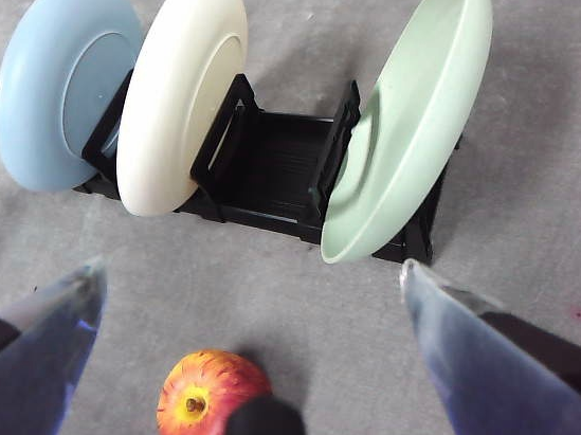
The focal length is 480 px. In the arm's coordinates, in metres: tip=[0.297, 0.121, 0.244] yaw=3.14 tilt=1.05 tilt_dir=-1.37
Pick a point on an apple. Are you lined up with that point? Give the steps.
Apple: pixel (209, 393)
Going straight down, the gripper lands at: (367, 427)
Offset right in the picture ≈ -0.087 m
Offset up in the picture ≈ 0.013 m
Picture right, in the arm's axes = (cos(yaw), sin(yaw)) = (cos(3.14), sin(3.14)) = (-1.000, 0.002)
Picture up, in the arm's axes = (-sin(yaw), cos(yaw)) = (-0.002, -1.000)
Move = offset right * picture right + offset up * picture up = -0.087 * (-1.000, 0.002) + 0.013 * (-0.002, -1.000) = (0.087, -0.013) m
Target = tip + move = (0.297, 0.121) + (0.087, -0.013) = (0.384, 0.108) m
Length of the move = sqrt(0.087^2 + (-0.013)^2) = 0.088 m
Lined up (within 0.02 m)? 0.088 >= 0.02, so no
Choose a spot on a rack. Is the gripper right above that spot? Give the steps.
Rack: pixel (270, 163)
Going straight down, the gripper lands at: (367, 427)
Offset right in the picture ≈ -0.057 m
Offset up in the picture ≈ 0.220 m
Picture right, in the arm's axes = (cos(yaw), sin(yaw)) = (cos(3.14), sin(3.14)) = (-1.000, 0.002)
Picture up, in the arm's axes = (-sin(yaw), cos(yaw)) = (-0.002, -1.000)
Move = offset right * picture right + offset up * picture up = -0.057 * (-1.000, 0.002) + 0.220 * (-0.002, -1.000) = (0.057, -0.220) m
Target = tip + move = (0.297, 0.121) + (0.057, -0.220) = (0.354, -0.099) m
Length of the move = sqrt(0.057^2 + (-0.220)^2) = 0.227 m
Lined up (within 0.02 m)? 0.227 >= 0.02, so no
